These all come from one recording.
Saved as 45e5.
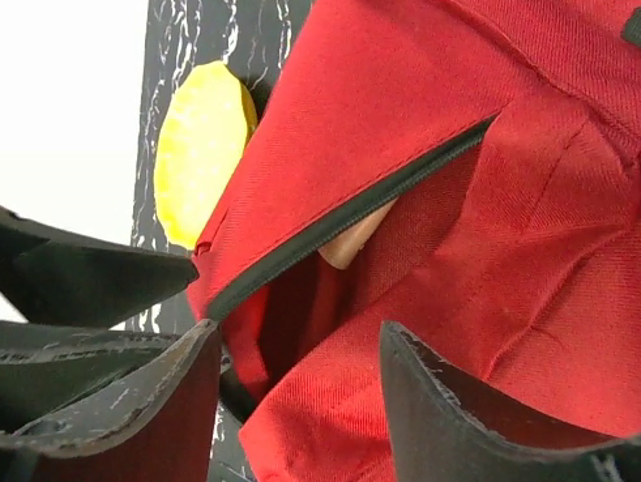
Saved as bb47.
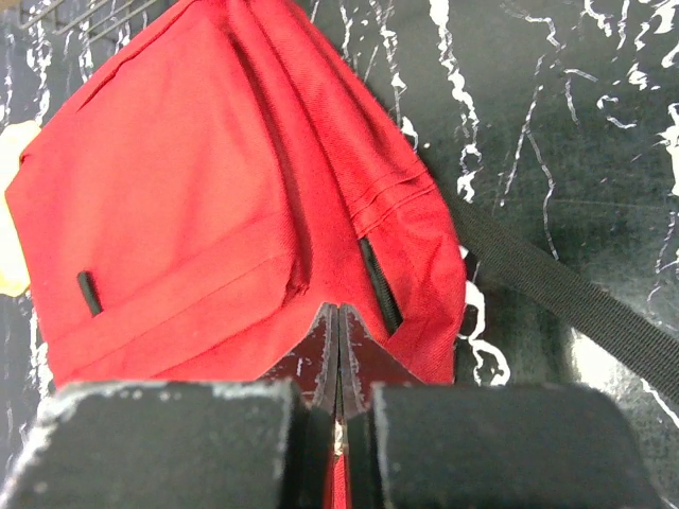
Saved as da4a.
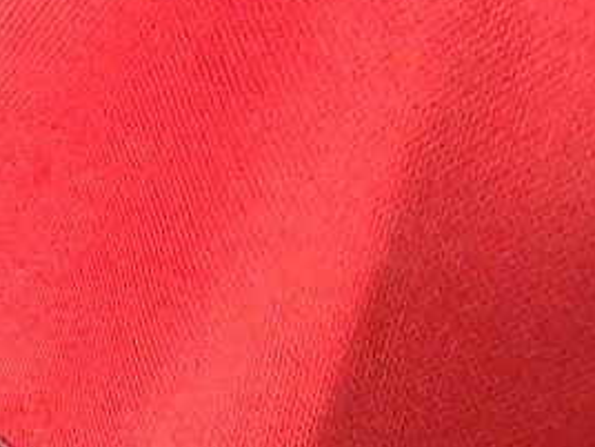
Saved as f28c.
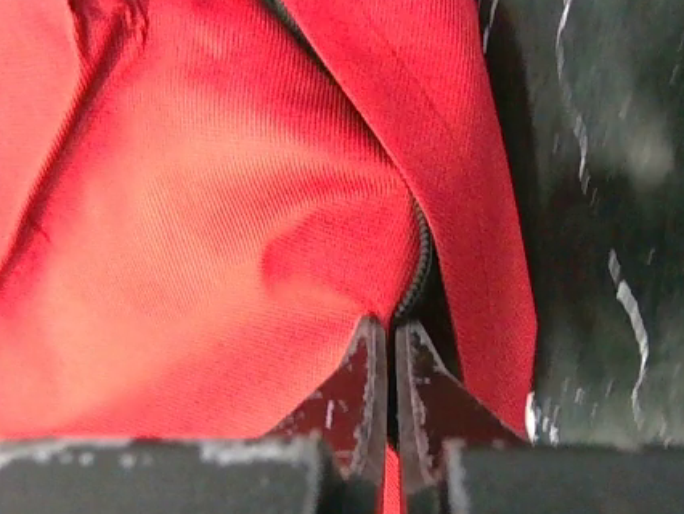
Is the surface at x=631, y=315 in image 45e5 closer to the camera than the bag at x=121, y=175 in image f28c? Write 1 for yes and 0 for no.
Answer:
1
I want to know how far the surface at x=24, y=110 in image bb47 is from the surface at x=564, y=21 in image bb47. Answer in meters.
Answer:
0.596
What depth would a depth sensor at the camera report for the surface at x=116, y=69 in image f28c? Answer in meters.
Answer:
0.225
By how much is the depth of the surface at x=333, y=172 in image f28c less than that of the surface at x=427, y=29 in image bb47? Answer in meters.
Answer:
0.082
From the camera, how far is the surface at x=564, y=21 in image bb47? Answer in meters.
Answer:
0.230
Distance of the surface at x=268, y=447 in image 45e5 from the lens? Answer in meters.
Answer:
0.225
